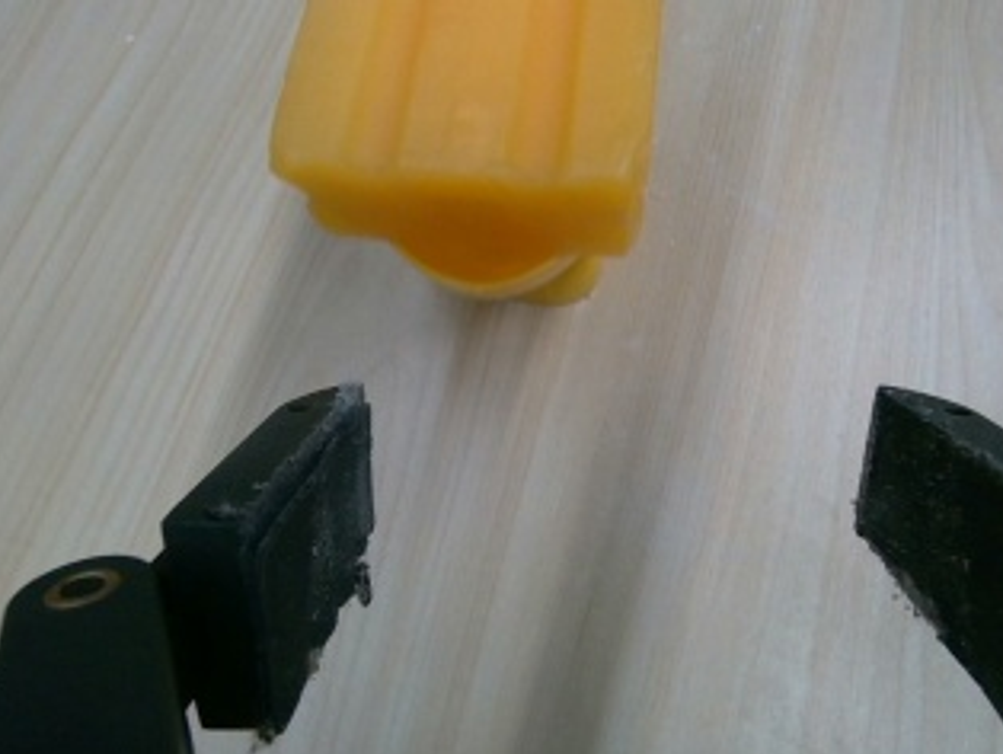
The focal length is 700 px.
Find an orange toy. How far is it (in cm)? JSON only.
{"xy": [471, 123], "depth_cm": 12.3}
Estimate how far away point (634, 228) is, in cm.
13.1
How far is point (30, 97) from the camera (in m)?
0.242
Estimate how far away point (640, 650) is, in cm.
17.9
